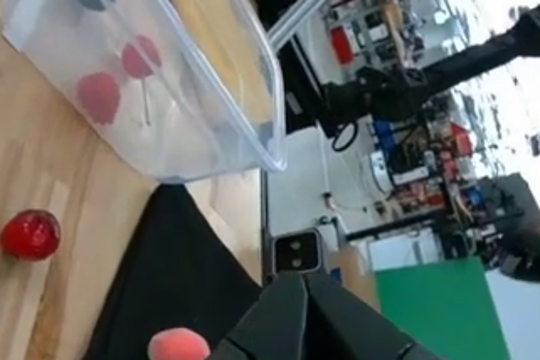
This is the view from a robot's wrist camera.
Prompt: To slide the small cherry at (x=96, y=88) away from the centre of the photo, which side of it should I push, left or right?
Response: right

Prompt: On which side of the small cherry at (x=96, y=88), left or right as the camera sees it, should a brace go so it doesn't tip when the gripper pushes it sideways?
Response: left

